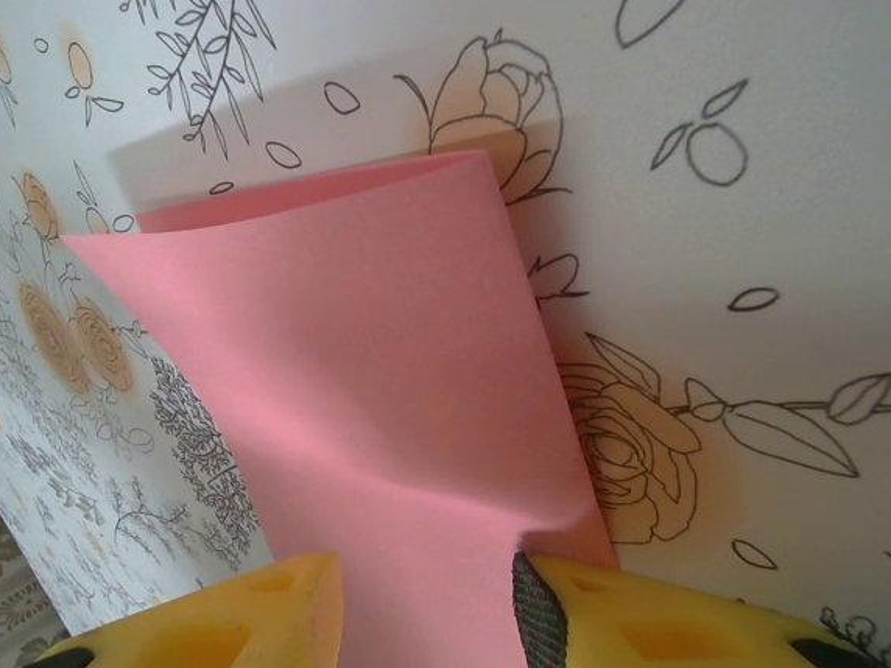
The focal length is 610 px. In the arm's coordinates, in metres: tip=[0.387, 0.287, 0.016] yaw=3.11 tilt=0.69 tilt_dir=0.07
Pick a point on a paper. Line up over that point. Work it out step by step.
Paper: pixel (366, 360)
Spot straight below the gripper: (467, 547)
Gap right in the picture ~ -0.015 m
Gap up in the picture ~ 0.033 m
Picture right, in the arm's axes = (cos(yaw), sin(yaw)) = (cos(3.11), sin(3.11)) = (-1.000, 0.032)
Picture up, in the arm's axes = (-sin(yaw), cos(yaw)) = (-0.032, -1.000)
Move = gap right * picture right + gap up * picture up = -0.015 * (-1.000, 0.032) + 0.033 * (-0.032, -1.000) = (0.014, -0.033) m
Target = tip + move = (0.387, 0.287) + (0.014, -0.033) = (0.401, 0.254) m
Length of the move = sqrt(0.014**2 + (-0.033)**2) = 0.036 m
Lined up to begin with (within 0.02 m)? 0.036 >= 0.02, so no
